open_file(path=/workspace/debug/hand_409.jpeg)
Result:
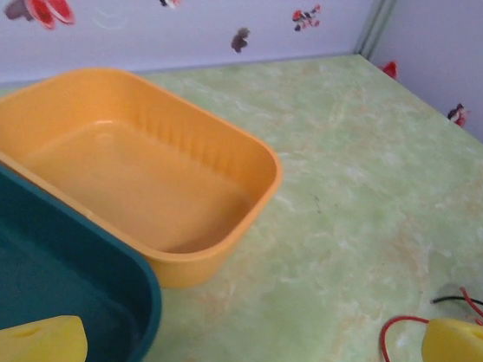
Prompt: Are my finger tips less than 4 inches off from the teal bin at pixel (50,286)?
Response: Nope

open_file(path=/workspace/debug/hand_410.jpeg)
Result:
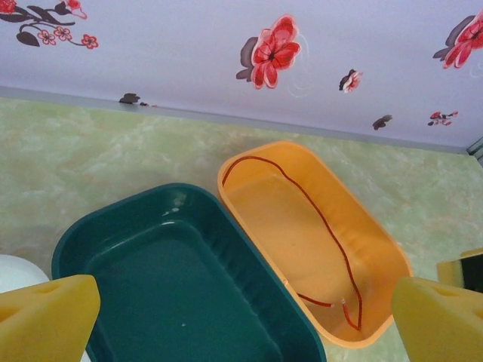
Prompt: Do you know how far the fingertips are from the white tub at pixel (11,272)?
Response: About 9.1 inches straight-line.

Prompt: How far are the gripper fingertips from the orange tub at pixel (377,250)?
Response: Distance is 13.2 inches.

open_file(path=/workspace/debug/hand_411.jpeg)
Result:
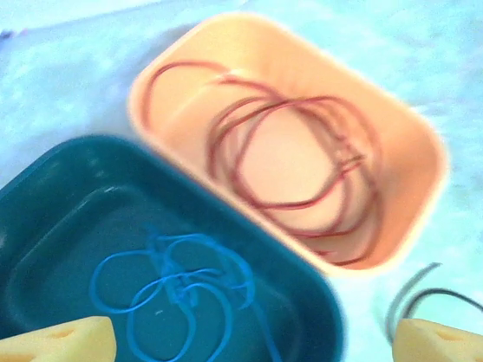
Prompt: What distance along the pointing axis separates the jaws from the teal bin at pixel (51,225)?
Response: It's 6.2 inches.

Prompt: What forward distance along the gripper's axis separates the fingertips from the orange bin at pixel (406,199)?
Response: Close to 7.6 inches.

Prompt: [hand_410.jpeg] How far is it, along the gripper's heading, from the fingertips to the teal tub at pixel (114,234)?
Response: Roughly 6.7 inches.

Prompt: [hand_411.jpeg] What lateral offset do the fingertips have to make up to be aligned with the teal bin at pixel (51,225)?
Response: That's 6.4 inches left.

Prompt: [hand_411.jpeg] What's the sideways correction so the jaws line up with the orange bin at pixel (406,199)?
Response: Something like 5.1 inches right.

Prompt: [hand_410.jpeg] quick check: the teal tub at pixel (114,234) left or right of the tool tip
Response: I'd say left.

